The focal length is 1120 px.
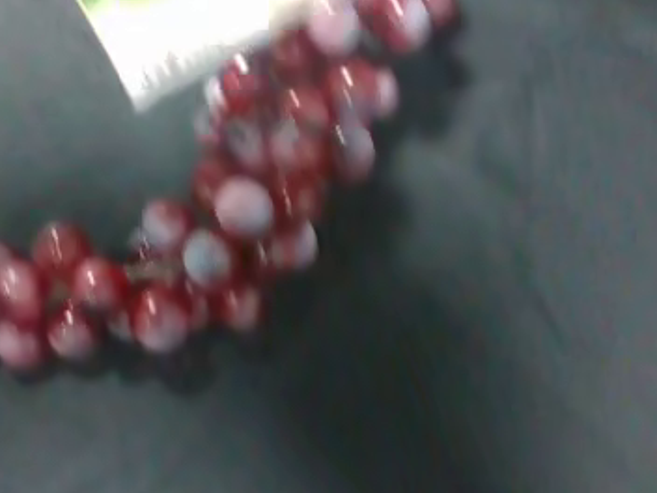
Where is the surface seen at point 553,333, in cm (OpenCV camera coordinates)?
(7.4, 2.9, 37.5)

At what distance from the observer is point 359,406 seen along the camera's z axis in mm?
366

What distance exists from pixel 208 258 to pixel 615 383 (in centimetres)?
13.7

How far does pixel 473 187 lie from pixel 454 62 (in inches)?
2.00

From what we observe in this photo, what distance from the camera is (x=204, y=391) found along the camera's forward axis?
36.8cm

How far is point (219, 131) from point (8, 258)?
0.086 m

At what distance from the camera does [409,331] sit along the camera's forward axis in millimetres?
376

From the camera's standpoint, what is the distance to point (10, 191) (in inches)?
15.73

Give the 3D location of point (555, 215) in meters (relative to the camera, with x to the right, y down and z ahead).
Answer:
(0.078, -0.011, 0.392)

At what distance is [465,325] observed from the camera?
0.377 meters

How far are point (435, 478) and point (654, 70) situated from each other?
17.0cm

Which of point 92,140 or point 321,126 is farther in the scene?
point 92,140

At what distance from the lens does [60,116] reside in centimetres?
41.1

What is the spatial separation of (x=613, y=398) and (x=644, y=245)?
56 mm

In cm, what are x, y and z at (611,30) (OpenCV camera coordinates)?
(10.3, -7.9, 42.1)

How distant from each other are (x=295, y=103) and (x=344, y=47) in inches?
1.01

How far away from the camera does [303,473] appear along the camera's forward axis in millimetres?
357

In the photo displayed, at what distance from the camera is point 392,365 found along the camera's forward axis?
37.2 cm

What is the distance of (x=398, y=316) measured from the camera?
0.378m

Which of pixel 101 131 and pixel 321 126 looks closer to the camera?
pixel 321 126
